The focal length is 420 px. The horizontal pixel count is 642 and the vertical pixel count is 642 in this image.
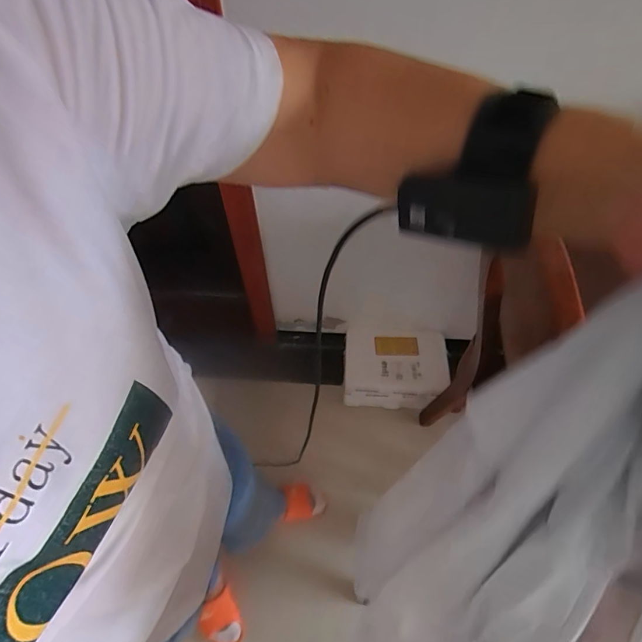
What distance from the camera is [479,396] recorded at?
9.39 inches

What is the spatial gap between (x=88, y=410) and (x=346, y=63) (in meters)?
0.244

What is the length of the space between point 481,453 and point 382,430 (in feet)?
3.444

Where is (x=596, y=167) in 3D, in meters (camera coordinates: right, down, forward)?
(0.134, -0.075, 0.204)

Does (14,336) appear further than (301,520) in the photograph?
No

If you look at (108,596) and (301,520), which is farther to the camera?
(301,520)

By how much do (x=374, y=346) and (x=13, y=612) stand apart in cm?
123.0

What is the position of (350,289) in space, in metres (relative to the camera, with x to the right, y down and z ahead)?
(0.090, -0.097, 1.293)

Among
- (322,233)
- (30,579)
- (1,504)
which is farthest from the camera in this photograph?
(322,233)

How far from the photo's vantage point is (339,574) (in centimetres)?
115.3

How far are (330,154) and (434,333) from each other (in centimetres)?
116.4

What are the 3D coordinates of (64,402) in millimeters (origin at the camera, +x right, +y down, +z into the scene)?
(-113, 36, 187)

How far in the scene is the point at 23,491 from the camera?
0.171 metres

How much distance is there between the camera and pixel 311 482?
1.293m

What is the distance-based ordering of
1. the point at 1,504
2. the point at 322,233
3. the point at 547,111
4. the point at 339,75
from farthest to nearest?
1. the point at 322,233
2. the point at 339,75
3. the point at 547,111
4. the point at 1,504

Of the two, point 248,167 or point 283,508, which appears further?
point 283,508

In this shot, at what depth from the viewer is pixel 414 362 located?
131.3 cm

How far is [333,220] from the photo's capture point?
96.1 centimetres

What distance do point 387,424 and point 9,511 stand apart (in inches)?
47.97

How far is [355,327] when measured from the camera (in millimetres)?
1403

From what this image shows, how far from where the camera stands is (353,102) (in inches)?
10.05

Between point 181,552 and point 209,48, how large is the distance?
0.343 metres

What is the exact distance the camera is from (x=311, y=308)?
1342 millimetres
